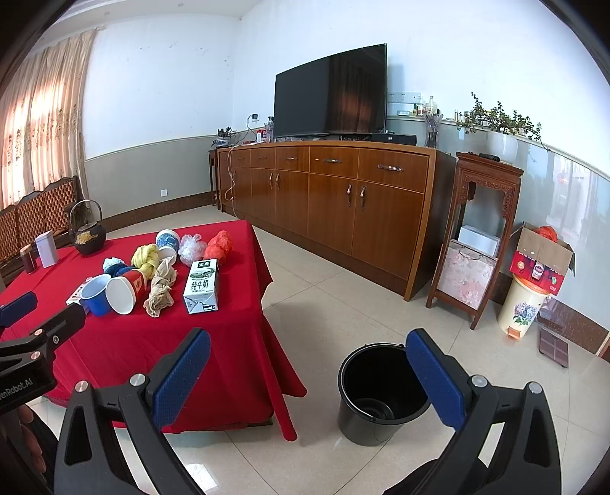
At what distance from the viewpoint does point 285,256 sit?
161.8 cm

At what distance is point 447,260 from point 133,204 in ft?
10.600

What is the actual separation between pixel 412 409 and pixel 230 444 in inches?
20.74

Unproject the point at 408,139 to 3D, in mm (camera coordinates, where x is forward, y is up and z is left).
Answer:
(1017, 648, -526)

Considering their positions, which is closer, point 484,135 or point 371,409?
point 371,409

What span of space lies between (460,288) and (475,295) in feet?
0.295

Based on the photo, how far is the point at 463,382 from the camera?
0.211ft

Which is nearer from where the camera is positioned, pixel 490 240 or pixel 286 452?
pixel 286 452

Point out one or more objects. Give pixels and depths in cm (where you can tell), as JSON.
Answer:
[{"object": "floral bin", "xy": [522, 308]}, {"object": "long wooden sideboard", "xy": [343, 198], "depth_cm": 130.2}, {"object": "black bucket", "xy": [381, 388], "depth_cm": 64.1}, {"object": "wooden stand", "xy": [489, 166], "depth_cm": 68.0}]

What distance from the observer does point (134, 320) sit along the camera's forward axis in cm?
33.2

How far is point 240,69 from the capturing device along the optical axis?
2276mm

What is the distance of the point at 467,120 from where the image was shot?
90.2 cm

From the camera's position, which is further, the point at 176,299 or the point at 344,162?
the point at 344,162

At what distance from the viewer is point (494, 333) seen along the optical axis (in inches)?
34.97

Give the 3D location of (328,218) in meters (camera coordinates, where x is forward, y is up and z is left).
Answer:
(1.440, 0.278, -0.131)

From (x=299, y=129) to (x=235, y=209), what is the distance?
1.105 m

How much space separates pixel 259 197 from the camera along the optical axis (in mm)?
1949

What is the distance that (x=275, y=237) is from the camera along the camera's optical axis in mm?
1944
